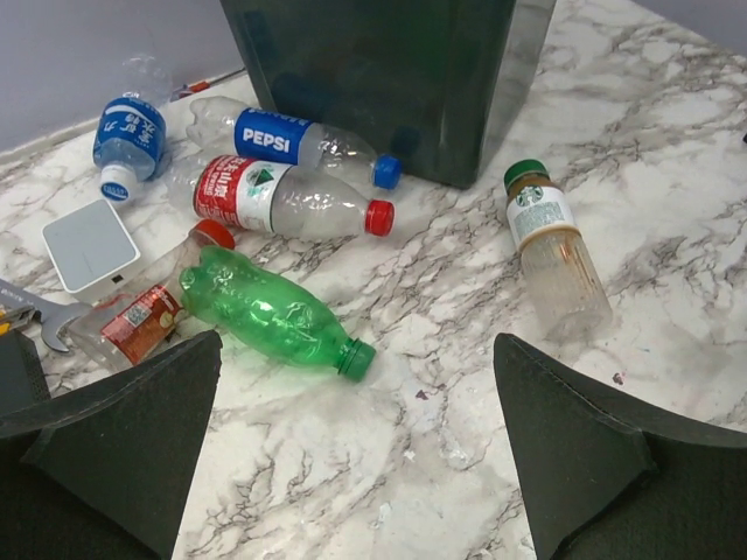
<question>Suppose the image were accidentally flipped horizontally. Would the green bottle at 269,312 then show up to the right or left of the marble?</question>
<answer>right</answer>
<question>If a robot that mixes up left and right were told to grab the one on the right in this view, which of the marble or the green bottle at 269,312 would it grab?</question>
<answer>the green bottle</answer>
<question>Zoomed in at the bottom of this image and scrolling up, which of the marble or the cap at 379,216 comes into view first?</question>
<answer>the marble</answer>
